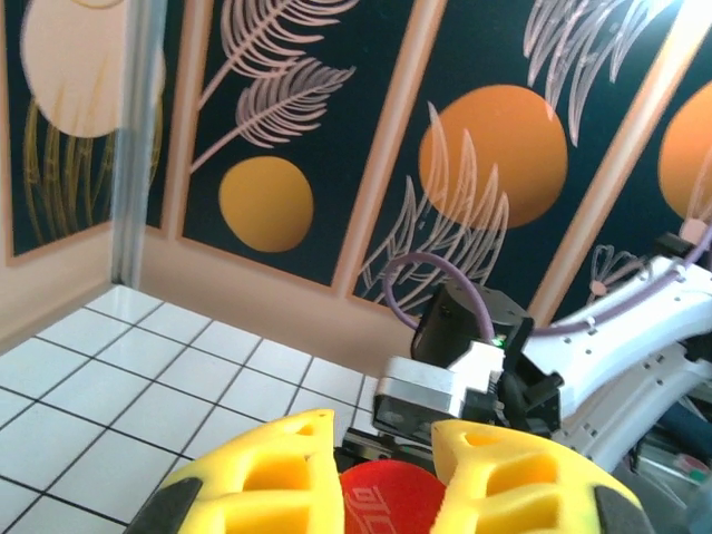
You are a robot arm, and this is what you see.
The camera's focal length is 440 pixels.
pixel [425, 374] or pixel [142, 106] nearer camera - Pixel [425, 374]
pixel [215, 251] or pixel [60, 437] nearer camera - Pixel [60, 437]
pixel [123, 285] or pixel [57, 326] nearer camera - Pixel [57, 326]
Euclidean pixel [60, 437]–pixel [178, 57] - 59.4 cm
pixel [178, 57] camera depth - 72.8 cm
Euclidean distance pixel [215, 251] to pixel [425, 374] - 70.8 cm
